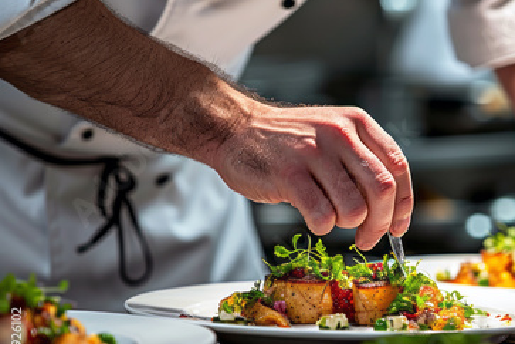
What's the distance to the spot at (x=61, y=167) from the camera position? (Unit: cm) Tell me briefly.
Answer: From the lens, the spot at (x=61, y=167) is about 103.2cm away.
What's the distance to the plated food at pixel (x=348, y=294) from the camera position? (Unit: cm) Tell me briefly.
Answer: From the lens, the plated food at pixel (x=348, y=294) is about 83.3cm away.
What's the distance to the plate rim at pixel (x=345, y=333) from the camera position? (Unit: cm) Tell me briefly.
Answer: From the lens, the plate rim at pixel (x=345, y=333) is about 71.0cm away.
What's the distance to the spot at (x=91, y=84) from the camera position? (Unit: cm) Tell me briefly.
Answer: From the lens, the spot at (x=91, y=84) is about 81.6cm away.
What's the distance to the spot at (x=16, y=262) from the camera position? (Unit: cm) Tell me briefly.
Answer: From the lens, the spot at (x=16, y=262) is about 103.1cm away.
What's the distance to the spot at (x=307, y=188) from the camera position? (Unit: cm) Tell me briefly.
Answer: From the lens, the spot at (x=307, y=188) is about 79.6cm away.
